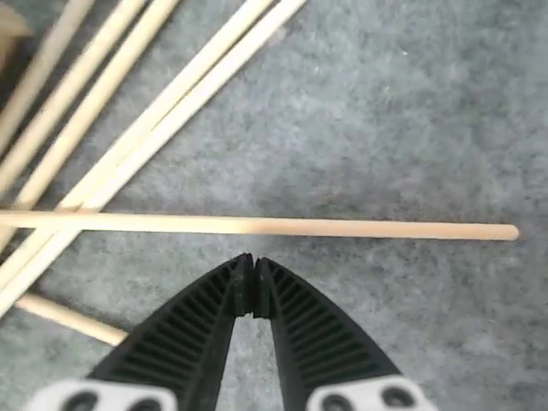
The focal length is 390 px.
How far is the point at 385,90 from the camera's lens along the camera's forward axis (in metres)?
0.135

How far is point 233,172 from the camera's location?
0.450 feet

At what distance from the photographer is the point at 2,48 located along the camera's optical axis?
0.125 metres

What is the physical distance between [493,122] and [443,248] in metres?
0.048

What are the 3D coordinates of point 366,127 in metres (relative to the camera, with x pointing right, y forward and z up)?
(0.030, 0.136, 0.028)

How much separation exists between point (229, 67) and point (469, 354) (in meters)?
0.138

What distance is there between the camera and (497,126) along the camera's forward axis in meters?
0.137

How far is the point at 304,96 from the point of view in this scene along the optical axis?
0.134 meters

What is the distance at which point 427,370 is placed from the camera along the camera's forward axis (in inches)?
5.87

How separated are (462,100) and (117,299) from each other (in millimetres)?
143

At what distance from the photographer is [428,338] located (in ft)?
0.483

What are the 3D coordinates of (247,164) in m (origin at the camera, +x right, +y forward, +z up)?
(-0.012, 0.137, 0.015)

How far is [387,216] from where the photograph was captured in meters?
0.140

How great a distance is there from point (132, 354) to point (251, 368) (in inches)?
2.82

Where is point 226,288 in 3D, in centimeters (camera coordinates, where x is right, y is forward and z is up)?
(-1.6, 11.2, -2.4)

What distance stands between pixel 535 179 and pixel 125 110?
0.484 feet

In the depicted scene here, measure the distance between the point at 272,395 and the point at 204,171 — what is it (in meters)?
0.089

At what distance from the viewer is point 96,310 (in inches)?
5.63
